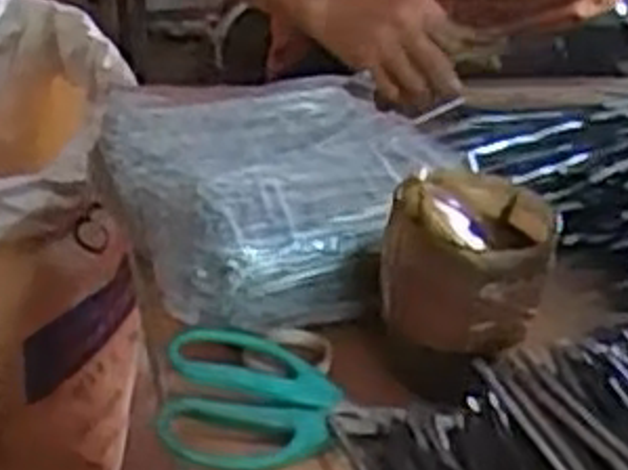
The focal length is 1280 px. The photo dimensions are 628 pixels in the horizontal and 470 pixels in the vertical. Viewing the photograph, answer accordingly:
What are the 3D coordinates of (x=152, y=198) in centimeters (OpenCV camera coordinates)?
(-9.8, -2.2, 77.5)

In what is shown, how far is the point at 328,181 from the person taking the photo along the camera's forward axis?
787 millimetres

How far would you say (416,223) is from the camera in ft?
2.320

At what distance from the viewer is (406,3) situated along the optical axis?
1.014 meters

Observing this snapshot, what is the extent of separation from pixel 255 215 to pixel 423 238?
101 mm

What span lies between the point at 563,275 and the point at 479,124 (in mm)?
182

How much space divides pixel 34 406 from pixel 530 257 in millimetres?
667

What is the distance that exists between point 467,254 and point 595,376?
0.086 m

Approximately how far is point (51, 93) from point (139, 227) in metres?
0.664

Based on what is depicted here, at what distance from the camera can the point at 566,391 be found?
0.657 meters

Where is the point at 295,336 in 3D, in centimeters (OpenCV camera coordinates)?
(-1.1, 5.9, 75.2)

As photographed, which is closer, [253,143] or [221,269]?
[221,269]

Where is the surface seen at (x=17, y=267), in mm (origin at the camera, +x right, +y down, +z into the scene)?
(-267, 30, 1137)

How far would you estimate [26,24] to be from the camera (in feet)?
4.473

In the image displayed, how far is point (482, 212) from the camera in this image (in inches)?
29.27

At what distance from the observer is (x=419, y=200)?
0.711m

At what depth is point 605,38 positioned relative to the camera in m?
1.427

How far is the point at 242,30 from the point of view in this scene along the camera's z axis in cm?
205.2

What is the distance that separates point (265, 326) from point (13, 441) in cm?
57.9
